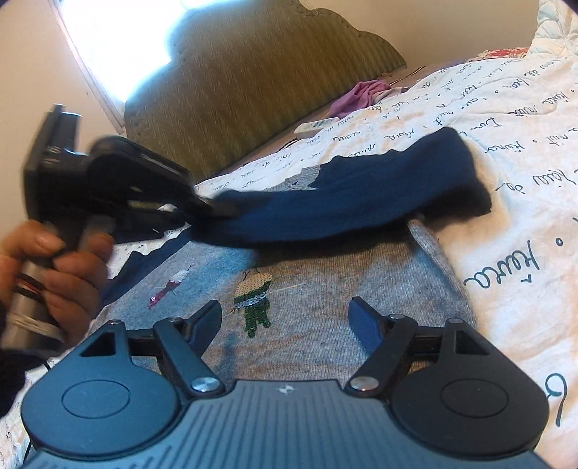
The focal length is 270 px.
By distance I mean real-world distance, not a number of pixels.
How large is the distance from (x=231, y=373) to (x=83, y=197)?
148 millimetres

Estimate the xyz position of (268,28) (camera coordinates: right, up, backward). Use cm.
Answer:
(-8.6, 103.2, -100.1)

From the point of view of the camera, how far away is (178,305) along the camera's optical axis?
247mm

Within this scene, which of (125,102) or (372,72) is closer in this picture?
(125,102)

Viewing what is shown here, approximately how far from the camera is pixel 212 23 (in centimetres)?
88.1

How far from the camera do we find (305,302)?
16.7 centimetres

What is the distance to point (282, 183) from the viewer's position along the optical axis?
1.235 feet

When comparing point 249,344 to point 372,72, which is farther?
point 372,72

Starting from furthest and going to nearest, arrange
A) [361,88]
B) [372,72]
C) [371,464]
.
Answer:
[372,72] > [361,88] > [371,464]

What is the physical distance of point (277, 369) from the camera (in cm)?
13.4

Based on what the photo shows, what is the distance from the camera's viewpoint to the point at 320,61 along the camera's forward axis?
1.17m

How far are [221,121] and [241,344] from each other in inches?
41.21

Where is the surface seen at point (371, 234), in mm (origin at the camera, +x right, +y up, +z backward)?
(60, 5, -182)

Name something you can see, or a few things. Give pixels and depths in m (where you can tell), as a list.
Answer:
- green headboard (260, 79): 1.048 m
- grey sweater (325, 289): 0.167 m
- sleeve (343, 202)

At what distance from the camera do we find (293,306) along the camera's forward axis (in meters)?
0.17

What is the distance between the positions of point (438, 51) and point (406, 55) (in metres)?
0.27

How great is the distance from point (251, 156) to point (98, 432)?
1083 millimetres

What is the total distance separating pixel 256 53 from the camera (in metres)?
1.01
